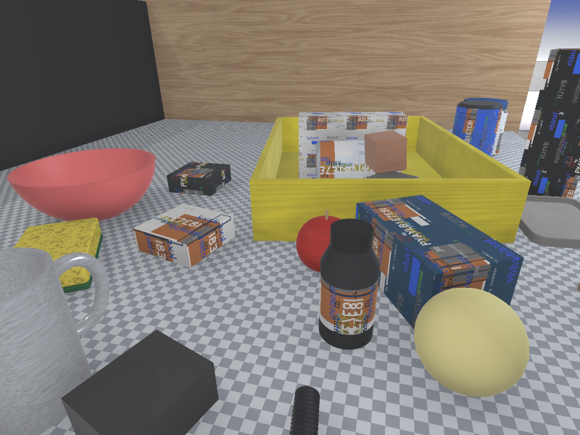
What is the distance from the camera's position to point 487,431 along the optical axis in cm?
21.5

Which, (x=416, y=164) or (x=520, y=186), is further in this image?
(x=416, y=164)

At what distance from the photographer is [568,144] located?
1.594ft

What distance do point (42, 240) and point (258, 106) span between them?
81.1cm

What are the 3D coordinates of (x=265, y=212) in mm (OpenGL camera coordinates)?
(-28, 5, -414)

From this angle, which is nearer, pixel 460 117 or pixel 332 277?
pixel 332 277

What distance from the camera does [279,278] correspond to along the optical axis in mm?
359

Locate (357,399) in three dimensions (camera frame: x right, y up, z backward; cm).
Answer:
(4.3, -11.8, -23.5)

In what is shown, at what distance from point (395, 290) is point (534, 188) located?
0.358 metres

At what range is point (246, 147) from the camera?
32.79 inches

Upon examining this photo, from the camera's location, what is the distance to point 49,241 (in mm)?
378

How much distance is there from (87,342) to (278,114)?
906 millimetres

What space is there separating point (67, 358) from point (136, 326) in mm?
77

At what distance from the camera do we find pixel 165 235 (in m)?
0.382

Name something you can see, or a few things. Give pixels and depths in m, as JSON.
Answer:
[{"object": "ball", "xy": [471, 342], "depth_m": 0.206}, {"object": "tray", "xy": [552, 221], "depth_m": 0.458}, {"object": "box", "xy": [433, 254], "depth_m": 0.276}, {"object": "mug", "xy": [41, 337], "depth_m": 0.204}]

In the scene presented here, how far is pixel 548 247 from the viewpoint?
0.406 meters

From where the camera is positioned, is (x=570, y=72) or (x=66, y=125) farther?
(x=66, y=125)

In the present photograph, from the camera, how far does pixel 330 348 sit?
0.903 feet
